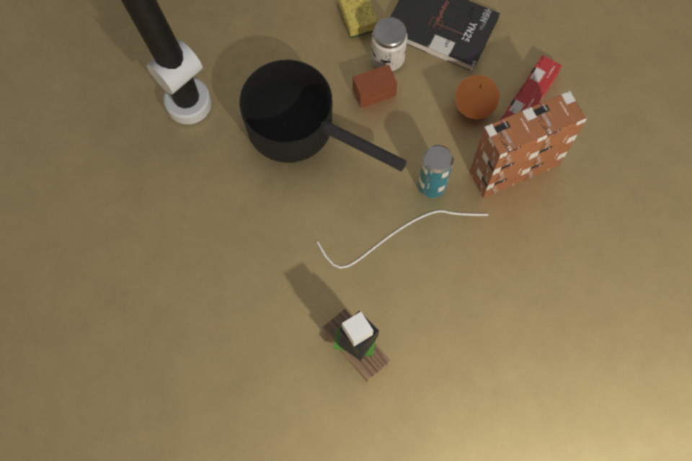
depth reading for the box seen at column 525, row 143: 1.48 metres
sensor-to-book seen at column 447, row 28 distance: 1.76 metres
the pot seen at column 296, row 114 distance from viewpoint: 1.72 metres
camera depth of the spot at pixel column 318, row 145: 1.67 metres
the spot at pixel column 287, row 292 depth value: 1.61 metres
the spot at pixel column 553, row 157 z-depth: 1.62 metres
